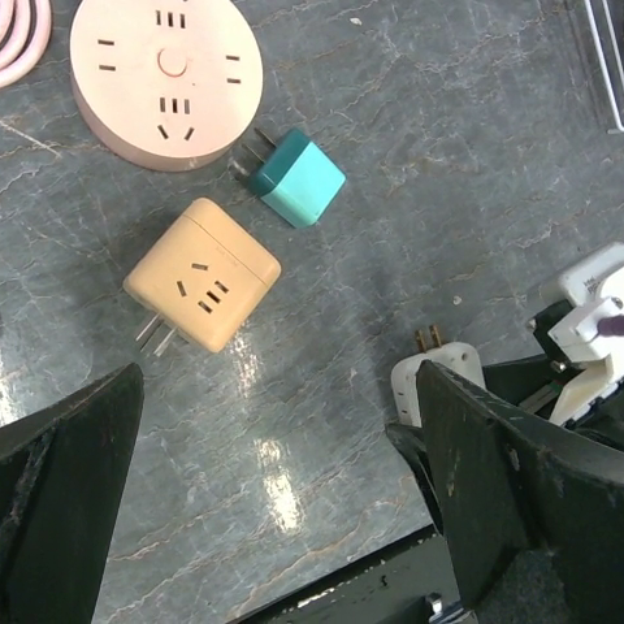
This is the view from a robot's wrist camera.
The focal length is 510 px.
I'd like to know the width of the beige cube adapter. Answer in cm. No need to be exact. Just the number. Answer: 6
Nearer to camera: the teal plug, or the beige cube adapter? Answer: beige cube adapter
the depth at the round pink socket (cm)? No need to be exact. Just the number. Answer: 26
